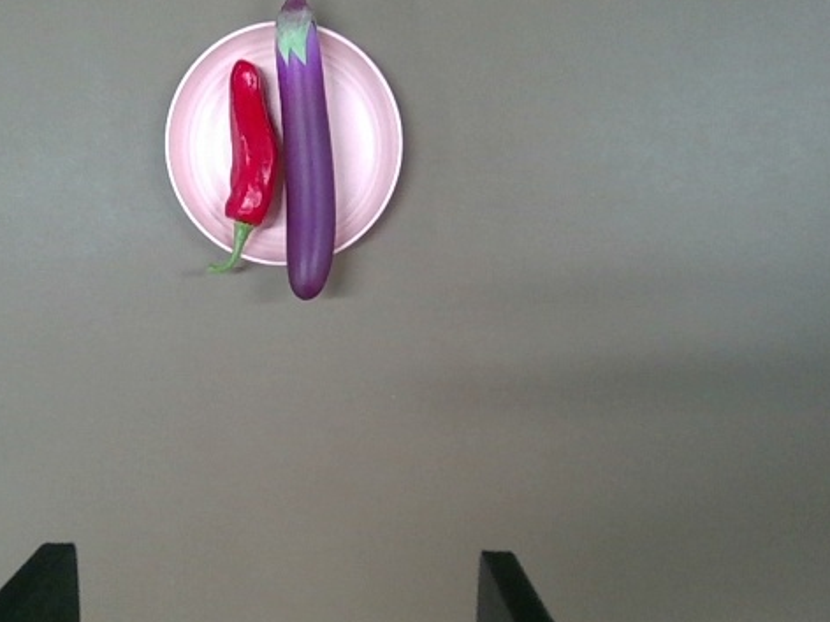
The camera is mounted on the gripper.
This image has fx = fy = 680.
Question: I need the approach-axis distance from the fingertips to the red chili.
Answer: 39.7 centimeters.

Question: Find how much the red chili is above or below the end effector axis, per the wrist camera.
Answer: 18.9 centimeters up.

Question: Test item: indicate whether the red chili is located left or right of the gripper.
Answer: Left.

